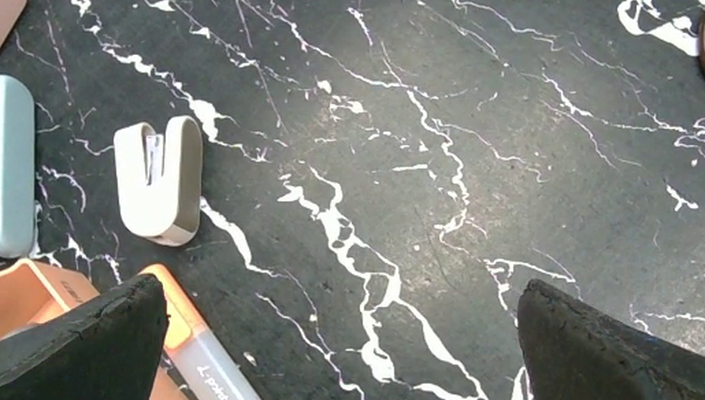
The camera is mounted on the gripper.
Operator: What is the depth value of the marker near 219,391?
Robot: approximately 27.3 centimetres
Operator: Which is at less depth: the surface at 8,369 or the surface at 422,110?
Robot: the surface at 8,369
Operator: Calculate the distance from the marker near 219,391 to the surface at 375,196.
Robot: approximately 12.0 centimetres
Operator: distance from camera to the surface at 318,81?
Robot: approximately 32.3 centimetres
Operator: From the camera, how far is the surface at 375,196?
Robot: approximately 30.0 centimetres
Operator: hey which is further back, the surface at 222,166 or the surface at 477,328
Robot: the surface at 222,166
Operator: Let me know the depth of the surface at 4,297.
Robot: approximately 27.9 centimetres
